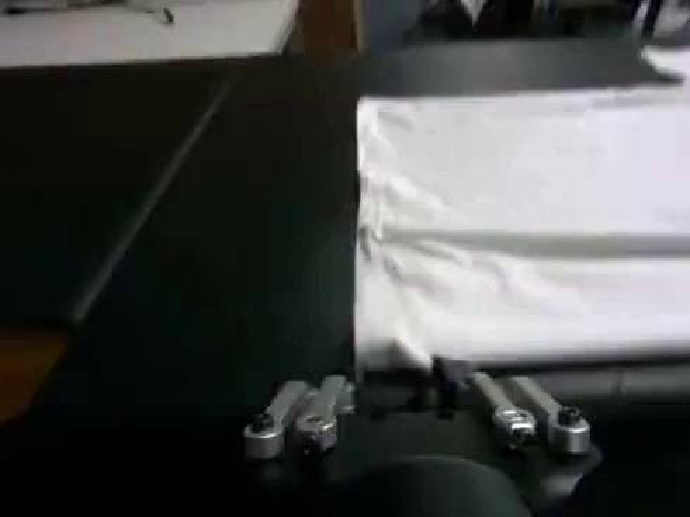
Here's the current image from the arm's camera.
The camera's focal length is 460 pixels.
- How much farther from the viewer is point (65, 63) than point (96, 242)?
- Approx. 385 millimetres.
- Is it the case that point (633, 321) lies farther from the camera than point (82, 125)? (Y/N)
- N.
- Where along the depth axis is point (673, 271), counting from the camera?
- Approx. 271 millimetres.
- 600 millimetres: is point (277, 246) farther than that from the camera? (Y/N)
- N.
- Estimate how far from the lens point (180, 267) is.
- Approx. 342 millimetres.
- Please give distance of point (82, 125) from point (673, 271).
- Approx. 590 millimetres.
